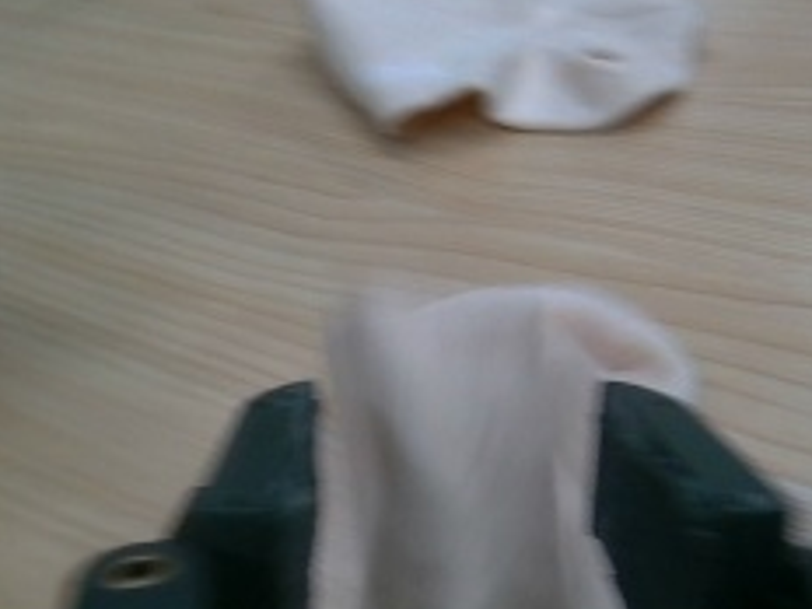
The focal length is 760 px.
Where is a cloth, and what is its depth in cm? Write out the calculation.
Pixel: (572, 50)
Endpoints: (323, 56), (694, 56)
Span in the image = 694 - 323 = 371 px
True span ~ 11.4 cm
Depth = focal length * true span / span in the image = 760 * 11.4 / 371 = 23.4 cm
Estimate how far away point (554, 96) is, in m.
0.222
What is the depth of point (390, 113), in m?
0.218
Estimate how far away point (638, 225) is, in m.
0.187
